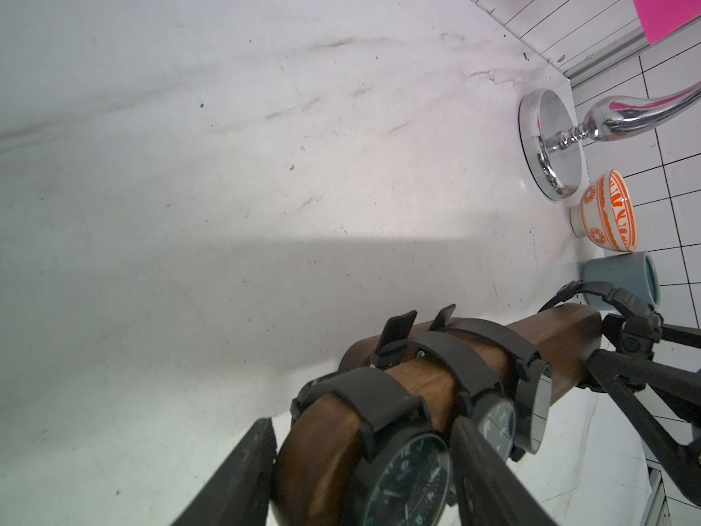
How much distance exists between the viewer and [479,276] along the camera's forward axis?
278 millimetres

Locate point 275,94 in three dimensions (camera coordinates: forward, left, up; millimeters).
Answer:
(178, 45, 95)

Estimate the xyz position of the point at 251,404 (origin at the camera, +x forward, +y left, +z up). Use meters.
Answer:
(0.147, 0.048, -0.066)

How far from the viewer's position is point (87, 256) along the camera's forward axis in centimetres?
12.0

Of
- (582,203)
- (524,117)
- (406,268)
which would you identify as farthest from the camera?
(582,203)

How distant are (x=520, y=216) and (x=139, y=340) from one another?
375 mm

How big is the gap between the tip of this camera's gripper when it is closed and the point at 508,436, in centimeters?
6.1

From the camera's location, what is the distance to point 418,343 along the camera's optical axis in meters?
0.12

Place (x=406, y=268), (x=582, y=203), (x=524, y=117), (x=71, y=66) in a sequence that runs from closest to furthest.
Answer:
(x=71, y=66), (x=406, y=268), (x=524, y=117), (x=582, y=203)

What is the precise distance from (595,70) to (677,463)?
66.8cm

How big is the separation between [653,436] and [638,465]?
48.4 cm

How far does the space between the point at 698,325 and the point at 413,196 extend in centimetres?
61.4

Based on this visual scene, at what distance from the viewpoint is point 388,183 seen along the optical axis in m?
0.22

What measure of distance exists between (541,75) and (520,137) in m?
0.17

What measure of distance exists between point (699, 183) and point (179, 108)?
2.445 ft

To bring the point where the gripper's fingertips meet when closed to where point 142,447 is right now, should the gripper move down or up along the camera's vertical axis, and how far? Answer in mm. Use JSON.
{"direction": "down", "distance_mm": 19}

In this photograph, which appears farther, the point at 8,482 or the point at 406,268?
the point at 406,268

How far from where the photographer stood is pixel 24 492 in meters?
0.10

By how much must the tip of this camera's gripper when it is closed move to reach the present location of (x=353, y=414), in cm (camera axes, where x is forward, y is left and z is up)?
(-1.2, 0.1, 1.1)

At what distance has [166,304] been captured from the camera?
0.13 metres

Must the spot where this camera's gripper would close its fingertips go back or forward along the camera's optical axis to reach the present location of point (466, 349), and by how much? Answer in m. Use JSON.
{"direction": "forward", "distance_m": 0.025}

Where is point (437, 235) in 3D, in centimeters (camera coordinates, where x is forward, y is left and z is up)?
(25.0, -7.5, 2.2)

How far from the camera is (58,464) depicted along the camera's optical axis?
0.11 metres

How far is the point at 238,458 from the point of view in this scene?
0.07 metres

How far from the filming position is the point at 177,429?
0.13 metres

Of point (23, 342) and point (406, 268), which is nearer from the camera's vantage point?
point (23, 342)

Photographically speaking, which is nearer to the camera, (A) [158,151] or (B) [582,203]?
(A) [158,151]
